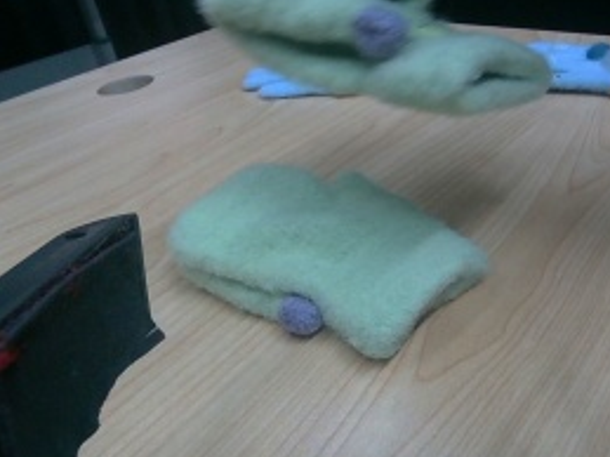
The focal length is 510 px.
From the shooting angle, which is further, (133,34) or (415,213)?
(133,34)

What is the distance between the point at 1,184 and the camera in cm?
32.9

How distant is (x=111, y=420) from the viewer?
166 millimetres

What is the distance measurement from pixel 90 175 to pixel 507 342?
26.0 centimetres

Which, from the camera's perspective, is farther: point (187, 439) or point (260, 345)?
point (260, 345)

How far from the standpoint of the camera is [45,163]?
34.7cm

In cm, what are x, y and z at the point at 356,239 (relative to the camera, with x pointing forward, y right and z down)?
(19.1, 2.0, 0.4)

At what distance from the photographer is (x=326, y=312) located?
0.173 meters

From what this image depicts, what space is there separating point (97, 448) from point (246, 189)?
0.108 metres

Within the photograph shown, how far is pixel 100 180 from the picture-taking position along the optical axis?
1.028 ft

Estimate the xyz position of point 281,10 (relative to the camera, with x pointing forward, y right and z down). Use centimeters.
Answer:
(16.2, -0.7, -6.9)

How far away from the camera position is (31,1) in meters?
1.532

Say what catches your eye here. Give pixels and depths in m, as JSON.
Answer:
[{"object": "held glove", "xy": [366, 36], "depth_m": 0.149}]

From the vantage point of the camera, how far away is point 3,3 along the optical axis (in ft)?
4.955

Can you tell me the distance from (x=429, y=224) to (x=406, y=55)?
6.9 cm

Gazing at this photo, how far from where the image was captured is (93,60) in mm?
1646

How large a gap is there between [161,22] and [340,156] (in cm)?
148.6

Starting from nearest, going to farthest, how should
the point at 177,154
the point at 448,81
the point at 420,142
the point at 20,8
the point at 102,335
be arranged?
the point at 102,335
the point at 448,81
the point at 420,142
the point at 177,154
the point at 20,8
